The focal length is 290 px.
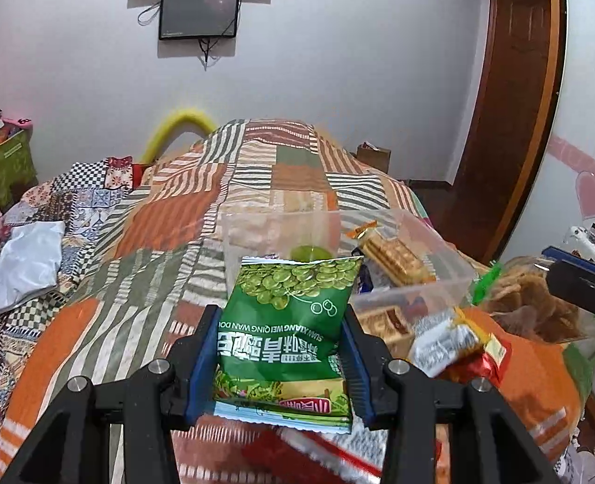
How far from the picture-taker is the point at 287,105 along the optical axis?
153.8cm

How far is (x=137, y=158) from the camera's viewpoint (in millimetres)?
1417

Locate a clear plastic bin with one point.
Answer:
(435,287)

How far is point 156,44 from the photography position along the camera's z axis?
108.7 centimetres

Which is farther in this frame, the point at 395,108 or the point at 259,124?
the point at 395,108

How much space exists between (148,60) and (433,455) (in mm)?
1663

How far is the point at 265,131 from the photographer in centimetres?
71.3

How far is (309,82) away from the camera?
1.49 metres

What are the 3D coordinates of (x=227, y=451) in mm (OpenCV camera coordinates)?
(-50, 157, 168)

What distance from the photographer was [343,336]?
0.10 m

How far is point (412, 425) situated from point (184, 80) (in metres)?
1.63

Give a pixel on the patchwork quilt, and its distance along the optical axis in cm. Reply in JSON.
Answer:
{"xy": [186, 217], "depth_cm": 43.2}

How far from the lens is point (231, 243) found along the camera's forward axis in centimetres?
38.1

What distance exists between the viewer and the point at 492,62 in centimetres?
150.9

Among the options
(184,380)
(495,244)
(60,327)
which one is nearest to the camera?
(184,380)

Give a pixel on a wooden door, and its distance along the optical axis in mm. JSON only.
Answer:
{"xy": [508, 101], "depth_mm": 1491}

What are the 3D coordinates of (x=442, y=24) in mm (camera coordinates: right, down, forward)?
(1066, -1538, 1418)

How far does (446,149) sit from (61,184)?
2566mm

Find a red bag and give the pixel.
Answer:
[326, 460]

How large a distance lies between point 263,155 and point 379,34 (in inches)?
57.37

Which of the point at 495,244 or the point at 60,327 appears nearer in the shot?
the point at 60,327

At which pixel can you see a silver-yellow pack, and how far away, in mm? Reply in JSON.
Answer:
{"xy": [448, 342], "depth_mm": 218}
